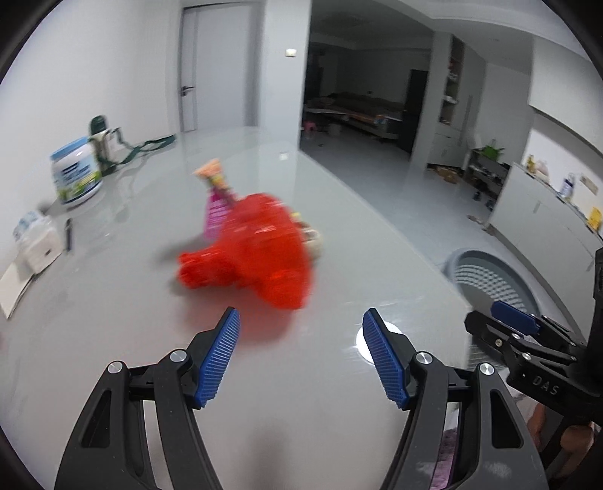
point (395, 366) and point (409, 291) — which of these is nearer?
point (395, 366)

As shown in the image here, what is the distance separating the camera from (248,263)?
0.610 ft

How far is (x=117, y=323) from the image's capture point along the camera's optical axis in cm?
18.9

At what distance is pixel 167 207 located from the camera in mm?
372

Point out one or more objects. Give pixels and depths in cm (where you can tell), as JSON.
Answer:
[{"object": "pale grey table", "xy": [113, 320], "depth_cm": 18.9}, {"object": "blue lid", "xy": [69, 148]}, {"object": "pen", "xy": [69, 234]}, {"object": "green-capped bottle", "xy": [100, 140]}, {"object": "small white box", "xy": [38, 241]}, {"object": "pink snack wrapper", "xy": [217, 204], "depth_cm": 28.0}]

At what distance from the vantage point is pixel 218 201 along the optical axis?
0.907 ft

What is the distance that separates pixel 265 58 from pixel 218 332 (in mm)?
2362

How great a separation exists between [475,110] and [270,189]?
4.340 m

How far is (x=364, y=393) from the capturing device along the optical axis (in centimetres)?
16.9

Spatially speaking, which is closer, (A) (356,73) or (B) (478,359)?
(B) (478,359)

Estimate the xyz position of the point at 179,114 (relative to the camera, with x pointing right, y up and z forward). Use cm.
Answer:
(-127.5, 144.5, 184.9)

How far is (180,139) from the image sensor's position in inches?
30.55

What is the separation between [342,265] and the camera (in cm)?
29.2

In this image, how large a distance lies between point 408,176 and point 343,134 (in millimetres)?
2155

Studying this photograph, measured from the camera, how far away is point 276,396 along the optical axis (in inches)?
6.48

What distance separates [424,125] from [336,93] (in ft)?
14.409

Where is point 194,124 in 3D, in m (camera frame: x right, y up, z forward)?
(-1.154, 1.370, 2.017)

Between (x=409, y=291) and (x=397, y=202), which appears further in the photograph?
(x=397, y=202)
